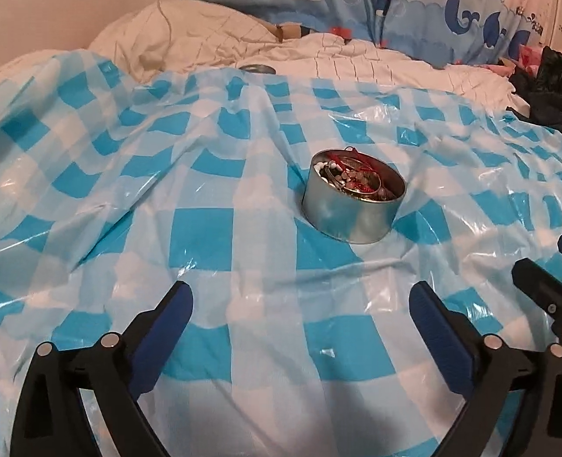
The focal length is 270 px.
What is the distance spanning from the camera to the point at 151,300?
191 mm

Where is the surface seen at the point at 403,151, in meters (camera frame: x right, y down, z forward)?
(0.187, -0.116, 0.372)

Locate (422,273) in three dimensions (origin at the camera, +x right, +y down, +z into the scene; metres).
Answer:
(0.125, 0.043, 0.216)

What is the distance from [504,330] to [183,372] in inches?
9.80

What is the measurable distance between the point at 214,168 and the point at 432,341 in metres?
0.266

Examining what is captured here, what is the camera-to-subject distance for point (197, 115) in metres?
0.357

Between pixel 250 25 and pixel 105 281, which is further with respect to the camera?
pixel 250 25

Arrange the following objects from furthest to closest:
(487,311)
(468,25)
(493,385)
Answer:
(468,25) → (487,311) → (493,385)

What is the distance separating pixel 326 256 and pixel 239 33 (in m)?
0.909

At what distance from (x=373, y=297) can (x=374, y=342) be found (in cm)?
4.1

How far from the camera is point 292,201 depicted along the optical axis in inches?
10.65

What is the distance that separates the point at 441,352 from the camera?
0.076m

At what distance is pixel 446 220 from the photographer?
236 millimetres

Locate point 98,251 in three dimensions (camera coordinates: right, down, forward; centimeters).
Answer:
(-17.2, 2.4, 21.1)

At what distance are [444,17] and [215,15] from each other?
877mm

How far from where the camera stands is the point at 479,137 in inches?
14.27

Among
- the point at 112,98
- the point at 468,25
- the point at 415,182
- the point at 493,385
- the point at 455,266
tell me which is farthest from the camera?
the point at 468,25

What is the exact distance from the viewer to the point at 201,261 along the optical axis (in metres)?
0.226

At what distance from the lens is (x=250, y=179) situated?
26.9 centimetres

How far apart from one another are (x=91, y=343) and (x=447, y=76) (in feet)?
3.418

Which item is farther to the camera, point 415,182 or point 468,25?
point 468,25

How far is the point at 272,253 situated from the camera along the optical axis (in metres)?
0.222
